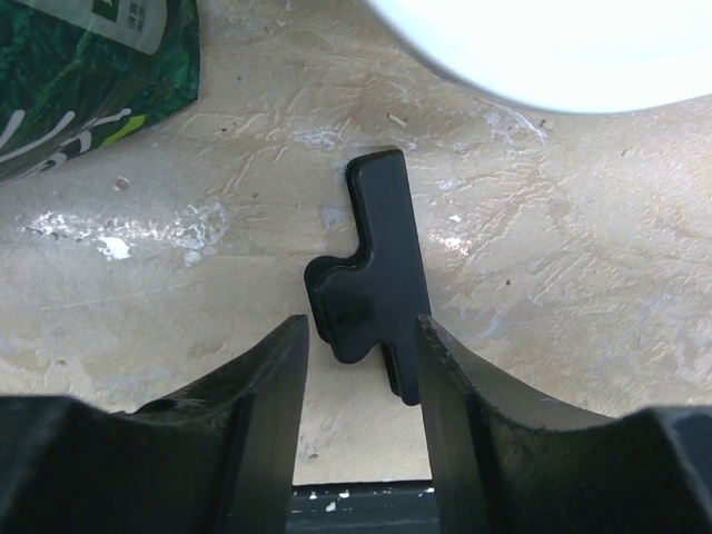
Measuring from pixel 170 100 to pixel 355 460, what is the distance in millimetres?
160

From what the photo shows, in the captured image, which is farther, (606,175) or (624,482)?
(606,175)

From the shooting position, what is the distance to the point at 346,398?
18.5 cm

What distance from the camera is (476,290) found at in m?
0.177

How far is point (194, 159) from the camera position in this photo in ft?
0.484

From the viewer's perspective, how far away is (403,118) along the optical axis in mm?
152

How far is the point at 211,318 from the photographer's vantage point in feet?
0.545

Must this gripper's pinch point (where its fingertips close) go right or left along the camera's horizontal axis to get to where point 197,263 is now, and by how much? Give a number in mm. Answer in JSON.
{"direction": "left", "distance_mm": 59}

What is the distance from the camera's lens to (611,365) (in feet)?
0.651

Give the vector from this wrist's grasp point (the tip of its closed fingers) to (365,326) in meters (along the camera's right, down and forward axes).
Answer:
(0.002, 0.001, 0.010)

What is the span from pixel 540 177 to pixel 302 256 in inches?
3.74

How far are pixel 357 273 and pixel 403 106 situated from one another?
6.0 centimetres

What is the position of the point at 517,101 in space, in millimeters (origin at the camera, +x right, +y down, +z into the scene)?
(27, -30, 77)

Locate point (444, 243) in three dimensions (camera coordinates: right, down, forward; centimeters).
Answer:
(3.1, -1.2, 16.9)

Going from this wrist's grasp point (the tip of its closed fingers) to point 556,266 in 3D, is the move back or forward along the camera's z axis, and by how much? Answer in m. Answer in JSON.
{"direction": "forward", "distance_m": 0.029}

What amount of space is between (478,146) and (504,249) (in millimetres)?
42

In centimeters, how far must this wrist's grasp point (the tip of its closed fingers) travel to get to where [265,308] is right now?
4.1

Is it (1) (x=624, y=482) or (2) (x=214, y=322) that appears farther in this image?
(2) (x=214, y=322)

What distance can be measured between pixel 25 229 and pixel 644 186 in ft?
0.753

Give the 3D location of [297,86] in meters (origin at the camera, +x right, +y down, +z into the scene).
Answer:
(-0.022, -0.062, 0.145)

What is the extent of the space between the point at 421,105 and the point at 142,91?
87mm

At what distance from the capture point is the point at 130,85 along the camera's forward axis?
10.1 centimetres

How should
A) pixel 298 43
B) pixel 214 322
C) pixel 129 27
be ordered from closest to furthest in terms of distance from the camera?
pixel 129 27, pixel 298 43, pixel 214 322

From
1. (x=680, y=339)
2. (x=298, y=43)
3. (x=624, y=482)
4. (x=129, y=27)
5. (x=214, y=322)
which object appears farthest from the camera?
(x=680, y=339)

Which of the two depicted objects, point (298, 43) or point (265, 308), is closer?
point (298, 43)

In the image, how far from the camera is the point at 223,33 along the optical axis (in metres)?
0.137

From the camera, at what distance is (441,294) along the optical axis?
0.176 m
